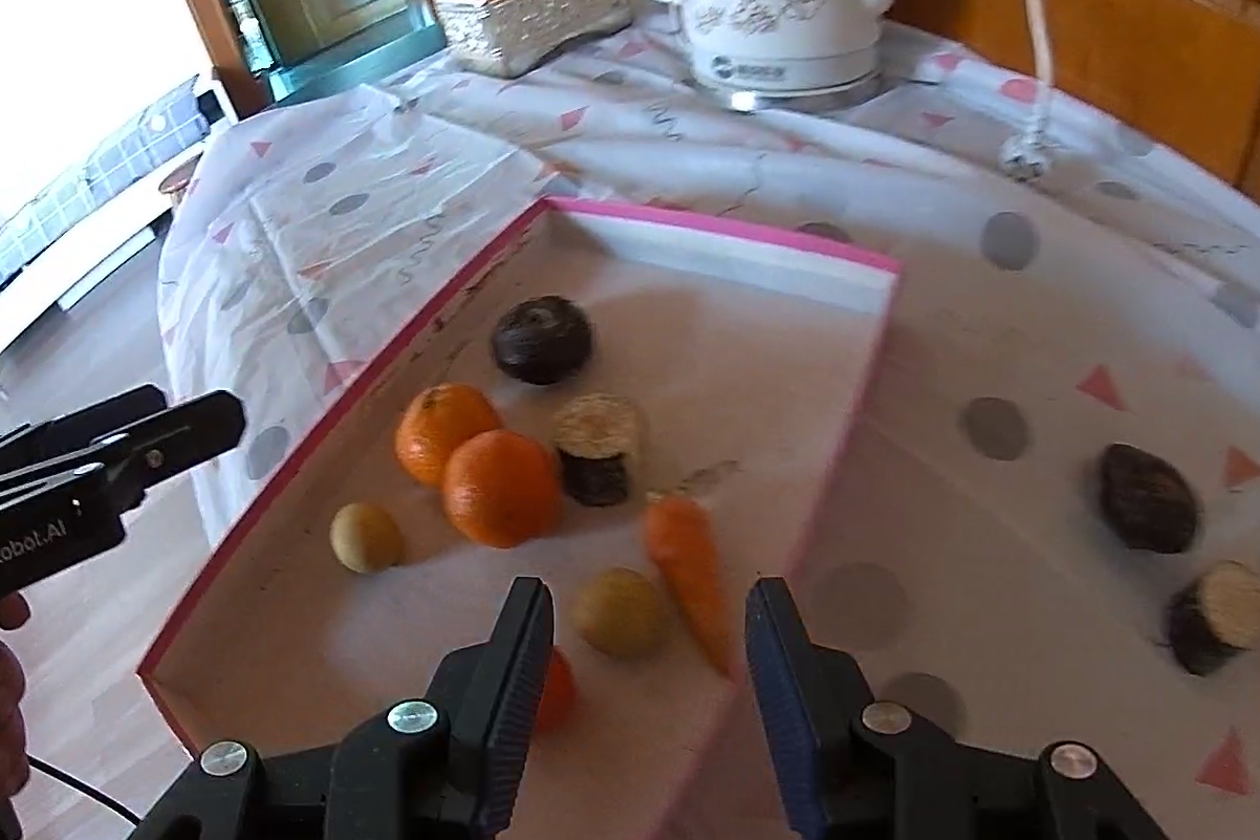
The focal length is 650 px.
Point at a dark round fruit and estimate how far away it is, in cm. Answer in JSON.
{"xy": [542, 339], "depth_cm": 25.6}
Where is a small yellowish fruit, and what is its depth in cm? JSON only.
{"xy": [623, 611], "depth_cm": 18.2}
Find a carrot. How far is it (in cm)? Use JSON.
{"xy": [691, 562], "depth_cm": 19.3}
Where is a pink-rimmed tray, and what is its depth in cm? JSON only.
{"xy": [495, 263], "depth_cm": 30.5}
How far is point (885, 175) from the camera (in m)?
0.312
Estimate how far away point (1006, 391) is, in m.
0.238
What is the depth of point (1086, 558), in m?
0.190
